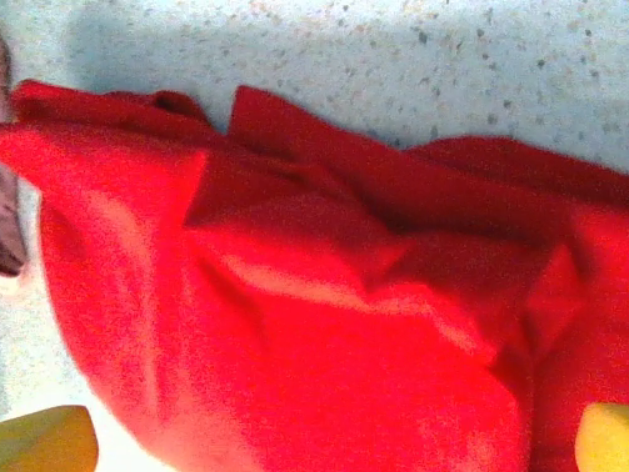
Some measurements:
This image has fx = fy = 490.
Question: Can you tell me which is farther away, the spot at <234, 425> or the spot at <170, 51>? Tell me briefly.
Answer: It would be the spot at <170, 51>.

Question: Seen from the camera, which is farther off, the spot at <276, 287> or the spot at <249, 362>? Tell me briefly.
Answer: That would be the spot at <249, 362>.

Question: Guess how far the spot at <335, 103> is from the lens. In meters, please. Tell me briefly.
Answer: Approximately 0.190 meters.

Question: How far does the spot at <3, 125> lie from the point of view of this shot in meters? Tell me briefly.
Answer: Approximately 0.232 meters.

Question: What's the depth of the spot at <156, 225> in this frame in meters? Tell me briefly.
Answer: Approximately 0.181 meters.

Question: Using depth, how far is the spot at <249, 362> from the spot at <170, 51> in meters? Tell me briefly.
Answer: Looks like 0.159 meters.

